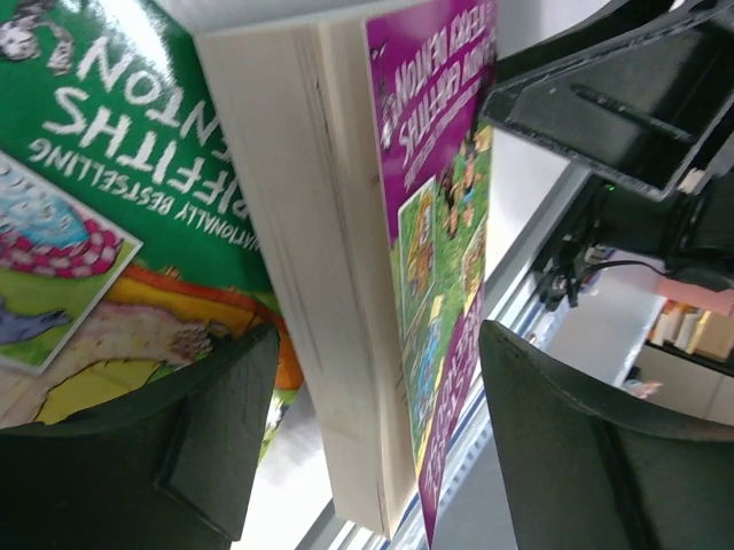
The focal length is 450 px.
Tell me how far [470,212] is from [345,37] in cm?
10.9

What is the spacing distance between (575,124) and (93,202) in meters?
0.16

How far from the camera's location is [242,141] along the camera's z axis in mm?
110

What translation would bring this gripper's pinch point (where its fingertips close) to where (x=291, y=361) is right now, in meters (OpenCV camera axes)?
(-0.031, 0.012, 0.015)

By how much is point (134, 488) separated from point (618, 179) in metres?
0.19

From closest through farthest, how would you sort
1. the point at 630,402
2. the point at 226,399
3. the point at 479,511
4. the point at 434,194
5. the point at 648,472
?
the point at 648,472, the point at 630,402, the point at 226,399, the point at 434,194, the point at 479,511

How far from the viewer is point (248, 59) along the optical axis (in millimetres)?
92

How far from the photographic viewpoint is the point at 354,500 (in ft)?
0.56

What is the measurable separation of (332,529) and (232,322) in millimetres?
192

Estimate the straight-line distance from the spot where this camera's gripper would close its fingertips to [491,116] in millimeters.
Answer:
95

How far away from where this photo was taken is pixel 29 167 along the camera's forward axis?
0.296 feet

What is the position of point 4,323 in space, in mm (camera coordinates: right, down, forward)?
(-80, 10, 96)

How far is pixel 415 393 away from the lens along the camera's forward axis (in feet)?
0.46

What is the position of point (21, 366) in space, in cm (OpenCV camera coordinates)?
(-8.0, 2.1, 10.1)

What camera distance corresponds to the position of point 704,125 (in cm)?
16.2

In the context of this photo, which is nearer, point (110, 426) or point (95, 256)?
point (110, 426)

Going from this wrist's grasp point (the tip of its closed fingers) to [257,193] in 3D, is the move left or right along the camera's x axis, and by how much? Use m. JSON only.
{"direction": "left", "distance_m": 0.030}

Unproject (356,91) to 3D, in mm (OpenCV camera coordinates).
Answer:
(-3, -36, 87)

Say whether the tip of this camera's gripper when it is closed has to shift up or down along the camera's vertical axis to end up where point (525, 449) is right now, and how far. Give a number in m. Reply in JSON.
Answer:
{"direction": "down", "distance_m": 0.020}

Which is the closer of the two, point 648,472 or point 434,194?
point 648,472

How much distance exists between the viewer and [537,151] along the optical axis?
0.977 feet

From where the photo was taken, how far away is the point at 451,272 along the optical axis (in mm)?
162

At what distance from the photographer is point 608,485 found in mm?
63

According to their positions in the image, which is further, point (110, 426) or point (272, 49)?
point (272, 49)

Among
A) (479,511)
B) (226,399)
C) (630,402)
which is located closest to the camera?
(630,402)

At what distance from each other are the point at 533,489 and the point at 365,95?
3.50 inches
